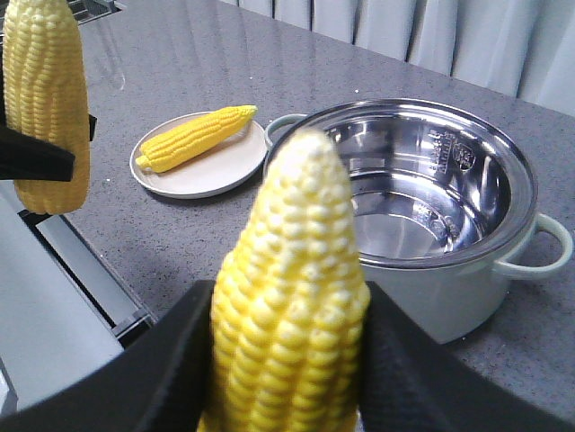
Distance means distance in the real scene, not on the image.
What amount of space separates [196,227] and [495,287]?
0.34 metres

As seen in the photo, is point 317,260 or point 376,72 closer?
point 317,260

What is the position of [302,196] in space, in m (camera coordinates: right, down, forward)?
(0.003, -0.001, 0.089)

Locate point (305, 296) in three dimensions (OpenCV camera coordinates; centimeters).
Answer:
(0.4, 1.9, 8.9)

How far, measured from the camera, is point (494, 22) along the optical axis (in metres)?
0.67

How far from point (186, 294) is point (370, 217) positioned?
0.41 metres

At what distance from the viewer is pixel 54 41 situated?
0.829 ft

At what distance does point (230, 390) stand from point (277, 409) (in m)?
0.01

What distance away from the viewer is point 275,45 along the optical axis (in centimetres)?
94.2

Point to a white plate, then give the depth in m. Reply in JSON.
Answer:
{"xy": [207, 175], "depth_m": 0.628}

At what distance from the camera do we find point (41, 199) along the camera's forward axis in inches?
12.09

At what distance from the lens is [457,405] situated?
6.6cm

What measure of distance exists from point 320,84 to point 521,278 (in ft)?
1.79

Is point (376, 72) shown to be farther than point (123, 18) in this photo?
No

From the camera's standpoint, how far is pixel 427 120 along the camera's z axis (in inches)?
17.99

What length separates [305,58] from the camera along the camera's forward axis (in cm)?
88.3

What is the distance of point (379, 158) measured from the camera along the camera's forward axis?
49.4cm

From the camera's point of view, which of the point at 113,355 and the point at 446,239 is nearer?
the point at 446,239
